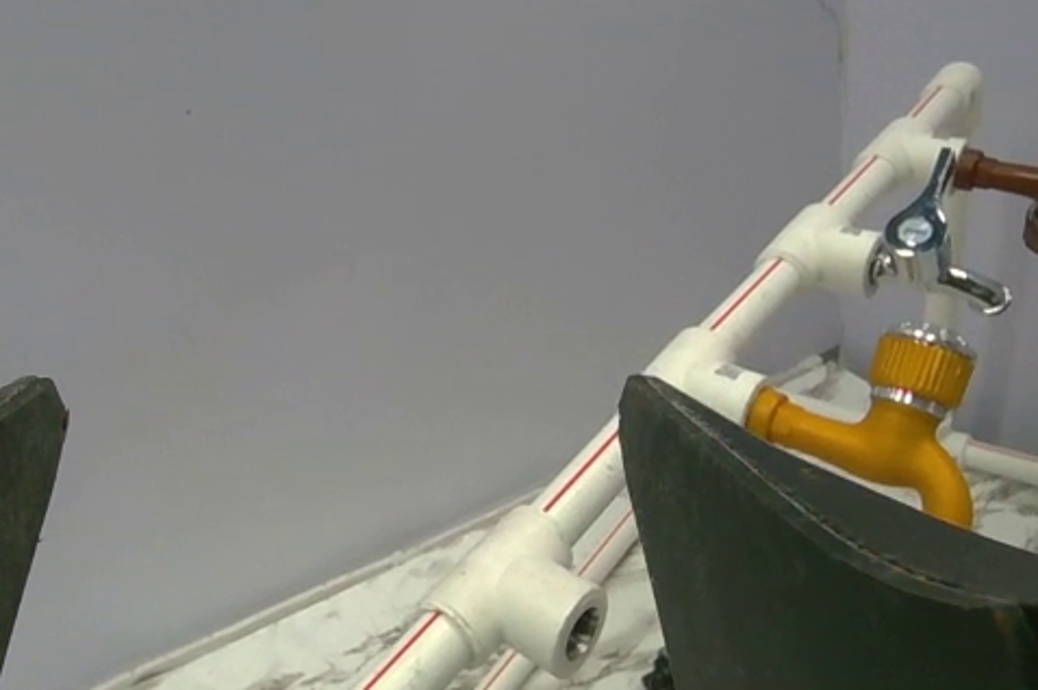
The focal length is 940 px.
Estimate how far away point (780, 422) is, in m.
0.434
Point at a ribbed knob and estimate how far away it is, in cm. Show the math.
Location: (921, 356)
Opposite edges: (913, 397), (933, 330)
Size in pixels = √((933 - 913)² + (397 - 330)²) = 70 px
Actual size ≈ 3.0 cm
Distance = focal length · actual size / size in pixels = 940 · 3.0 / 70 = 40.3 cm
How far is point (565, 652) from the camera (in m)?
0.363
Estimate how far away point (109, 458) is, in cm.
77.9
